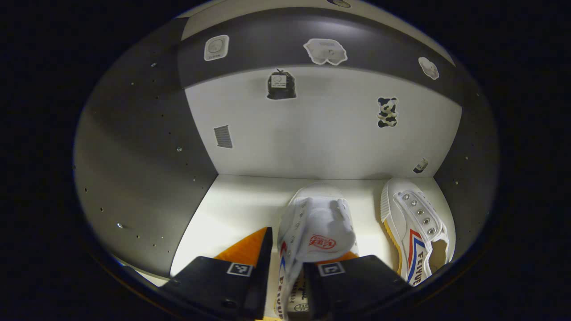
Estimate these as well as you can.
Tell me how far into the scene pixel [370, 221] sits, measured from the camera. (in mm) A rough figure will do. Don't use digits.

one hundred sixty-seven millimetres

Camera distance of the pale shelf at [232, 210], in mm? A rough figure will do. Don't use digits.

two hundred nine millimetres

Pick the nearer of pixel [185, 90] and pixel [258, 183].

pixel [185, 90]

